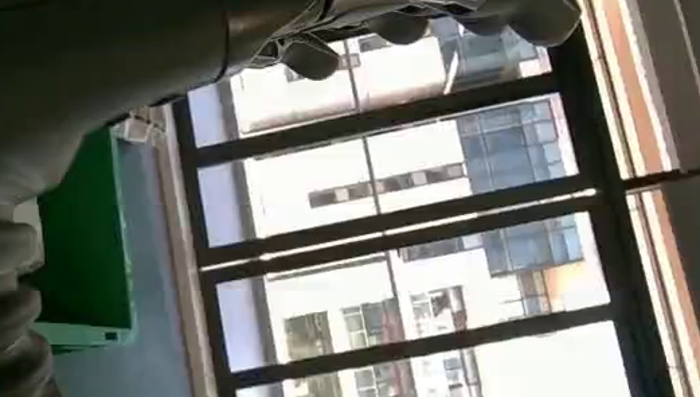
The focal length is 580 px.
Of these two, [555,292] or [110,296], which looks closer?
[110,296]

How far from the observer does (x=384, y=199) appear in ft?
10.165

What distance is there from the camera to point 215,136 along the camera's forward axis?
10.778 ft

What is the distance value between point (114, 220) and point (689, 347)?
9.518ft

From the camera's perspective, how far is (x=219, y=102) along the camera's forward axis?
10.915 ft

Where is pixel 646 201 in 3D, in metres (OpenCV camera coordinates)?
(1.465, 0.016, 2.845)

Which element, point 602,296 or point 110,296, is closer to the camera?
point 110,296

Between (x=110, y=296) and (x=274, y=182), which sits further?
(x=274, y=182)

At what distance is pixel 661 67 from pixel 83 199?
2998 mm

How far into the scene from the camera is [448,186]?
10.056 feet

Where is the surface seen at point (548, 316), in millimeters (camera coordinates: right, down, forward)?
(1004, 600, 2869)

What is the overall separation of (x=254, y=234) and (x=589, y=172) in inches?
70.29

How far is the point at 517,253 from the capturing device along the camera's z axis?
2.960 metres

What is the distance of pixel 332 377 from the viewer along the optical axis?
2.944 meters

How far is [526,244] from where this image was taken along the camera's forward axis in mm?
2965

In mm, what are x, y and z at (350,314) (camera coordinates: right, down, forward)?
(-1, 612, 2999)

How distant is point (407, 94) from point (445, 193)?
578 mm

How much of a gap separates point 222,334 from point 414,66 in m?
1.787

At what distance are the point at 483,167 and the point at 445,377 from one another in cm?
110.9

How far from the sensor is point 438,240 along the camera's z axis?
3.025 metres

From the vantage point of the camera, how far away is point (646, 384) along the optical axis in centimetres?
273.7
